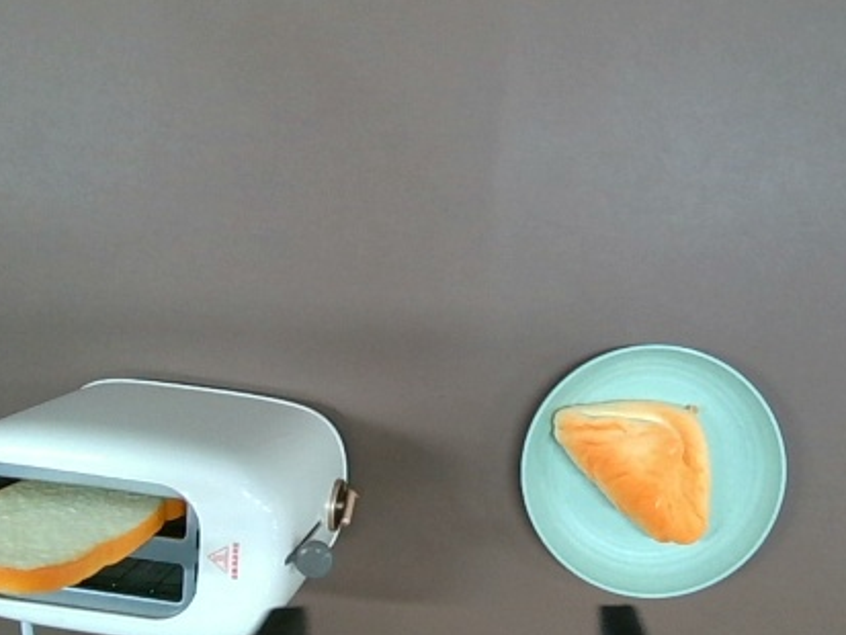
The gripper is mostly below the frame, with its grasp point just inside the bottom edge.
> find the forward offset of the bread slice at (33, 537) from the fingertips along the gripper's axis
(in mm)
For the fingertips to be even with the bread slice at (33, 537), the arm must advance 269 mm.
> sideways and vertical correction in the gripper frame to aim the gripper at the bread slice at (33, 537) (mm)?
The sideways and vertical offset from the gripper's axis to the bread slice at (33, 537) is 255 mm left and 86 mm down.
